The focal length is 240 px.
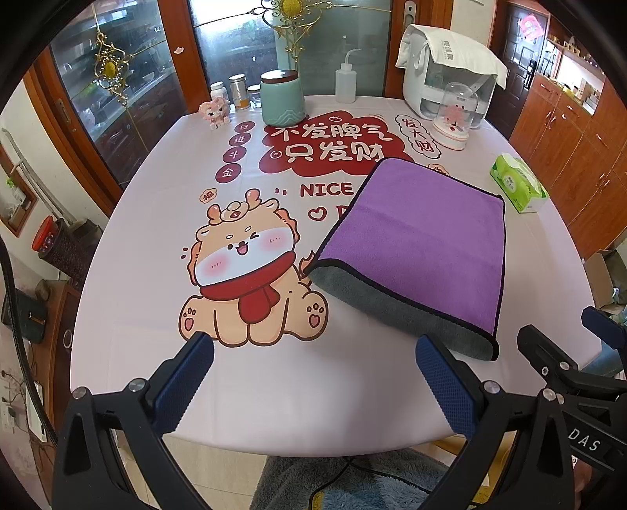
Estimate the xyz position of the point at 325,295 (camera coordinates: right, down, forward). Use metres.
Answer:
(0.019, 0.038, 0.314)

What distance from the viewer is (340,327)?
0.29m

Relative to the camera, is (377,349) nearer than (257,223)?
Yes

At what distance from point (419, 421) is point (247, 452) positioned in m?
0.21

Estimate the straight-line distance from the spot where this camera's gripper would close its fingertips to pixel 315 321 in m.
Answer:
0.17

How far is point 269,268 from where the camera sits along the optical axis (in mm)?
336

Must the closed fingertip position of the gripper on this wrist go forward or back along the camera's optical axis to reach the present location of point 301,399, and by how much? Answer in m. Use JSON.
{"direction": "forward", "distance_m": 0.120}

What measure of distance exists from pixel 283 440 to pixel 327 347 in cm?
12.8

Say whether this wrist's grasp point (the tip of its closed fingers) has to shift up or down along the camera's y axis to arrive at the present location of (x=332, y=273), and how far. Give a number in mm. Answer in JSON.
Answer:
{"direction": "up", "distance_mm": 25}

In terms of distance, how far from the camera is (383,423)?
23.1cm

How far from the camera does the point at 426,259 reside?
0.33m

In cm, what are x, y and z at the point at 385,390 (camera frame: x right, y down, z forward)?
(8.8, 14.7, 25.0)

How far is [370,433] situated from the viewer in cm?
22.5

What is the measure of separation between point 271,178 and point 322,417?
40.0cm

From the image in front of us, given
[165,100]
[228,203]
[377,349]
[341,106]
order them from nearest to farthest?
[377,349], [228,203], [341,106], [165,100]

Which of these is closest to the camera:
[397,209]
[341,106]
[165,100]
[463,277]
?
[463,277]

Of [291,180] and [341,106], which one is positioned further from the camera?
[341,106]

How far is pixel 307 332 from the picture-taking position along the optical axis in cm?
29.0

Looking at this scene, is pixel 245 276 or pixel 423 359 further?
pixel 245 276

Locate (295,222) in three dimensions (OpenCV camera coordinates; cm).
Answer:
(-2.5, -6.8, 37.4)

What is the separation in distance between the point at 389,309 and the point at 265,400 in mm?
188

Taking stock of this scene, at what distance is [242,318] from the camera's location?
0.989 feet

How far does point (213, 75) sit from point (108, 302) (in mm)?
738

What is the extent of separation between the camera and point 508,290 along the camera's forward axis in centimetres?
29.8

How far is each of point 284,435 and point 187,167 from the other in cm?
55.3

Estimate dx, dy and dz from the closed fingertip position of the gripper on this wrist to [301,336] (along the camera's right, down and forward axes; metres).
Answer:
(-0.012, 0.052, 0.158)

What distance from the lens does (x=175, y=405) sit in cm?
6.9
